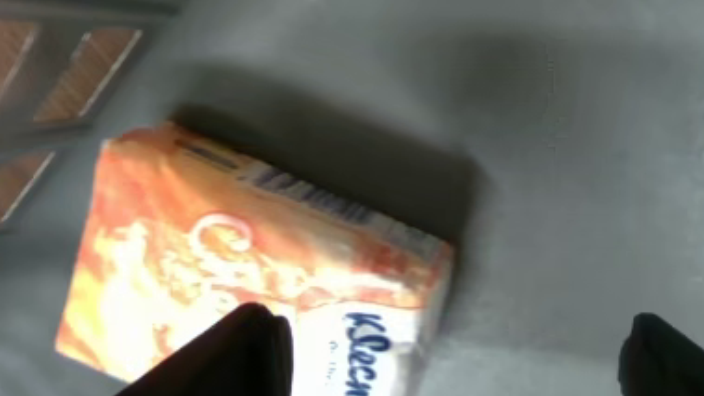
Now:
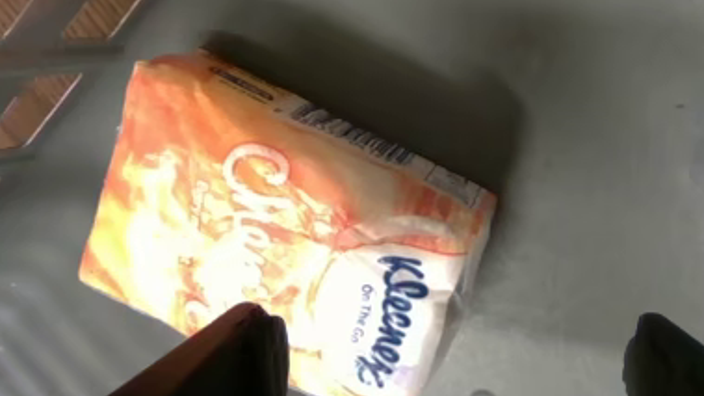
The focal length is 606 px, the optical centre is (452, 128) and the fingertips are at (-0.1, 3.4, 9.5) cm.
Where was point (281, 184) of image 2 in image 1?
[245, 250]
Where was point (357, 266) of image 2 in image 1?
[321, 324]
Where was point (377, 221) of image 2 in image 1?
[338, 280]
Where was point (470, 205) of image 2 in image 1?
[427, 259]
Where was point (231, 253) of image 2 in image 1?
[201, 318]
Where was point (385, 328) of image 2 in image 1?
[352, 381]
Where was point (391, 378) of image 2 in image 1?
out of view
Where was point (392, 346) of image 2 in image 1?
out of view
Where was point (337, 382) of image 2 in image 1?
out of view
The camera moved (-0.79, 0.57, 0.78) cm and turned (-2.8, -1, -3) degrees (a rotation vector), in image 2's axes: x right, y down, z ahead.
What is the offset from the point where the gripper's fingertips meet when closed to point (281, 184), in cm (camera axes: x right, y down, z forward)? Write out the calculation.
Match in image 1: (245, 250)
Lens distortion: small
Without the rotation = (245, 250) rotated by (2.8, 1, 3) degrees = (253, 208)
Parallax in x = 253 − 281 = -28 px
Pixels from centre = 253 − 452 = -199 px
Depth = (focal length × move right − pixels from centre × move ahead) / parallax = (606 × (-0.79) − (-199) × 0.78) / (-28) = (-478.74 − (-155.22)) / (-28) = -323.52 / (-28) = 11.6 cm
Right of the camera = (x − centre x) × depth / focal length = (281 − 452) × 11.6 / 606 = -3.3 cm
Down from the camera = (y − centre y) × depth / focal length = (184 − 128) × 11.6 / 606 = 1.1 cm
From the fingertips = (right, down, depth) − fingertips = (-3.3, 1.1, 11.6) − (-0.1, 3.4, 9.5) = (-3.2, -2.3, 2.1) cm
If I closed now, would that point be between the fingertips? no
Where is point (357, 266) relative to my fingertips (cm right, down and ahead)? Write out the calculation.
Match in image 1: (321, 324)
Lens distortion: small
Without the rotation = (321, 324) rotated by (2.8, 1, 3) degrees = (325, 284)
Parallax in x = 325 − 357 = -32 px
Pixels from centre = 325 − 452 = -127 px
Depth = (focal length × move right − pixels from centre × move ahead) / parallax = (606 × (-0.79) − (-127) × 0.78) / (-32) = (-478.74 − (-99.06)) / (-32) = -379.68 / (-32) = 11.9 cm
Right of the camera = (x − centre x) × depth / focal length = (357 − 452) × 11.9 / 606 = -1.9 cm
Down from the camera = (y − centre y) × depth / focal length = (266 − 128) × 11.9 / 606 = 2.7 cm
From the fingertips = (right, down, depth) − fingertips = (-1.9, 2.7, 11.9) − (-0.1, 3.4, 9.5) = (-1.8, -0.7, 2.4) cm
If I closed now, would that point be between the fingertips? no
